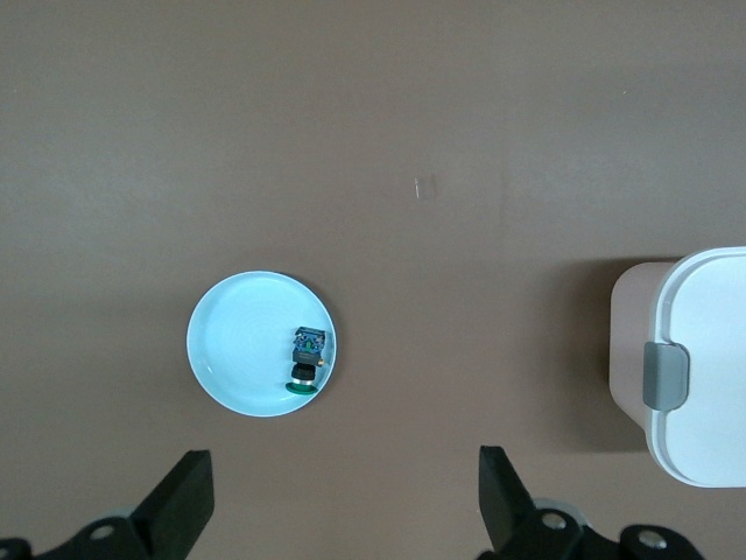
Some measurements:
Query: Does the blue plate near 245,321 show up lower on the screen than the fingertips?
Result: no
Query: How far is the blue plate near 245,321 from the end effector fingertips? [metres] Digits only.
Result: 0.433
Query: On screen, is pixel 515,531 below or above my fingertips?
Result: below
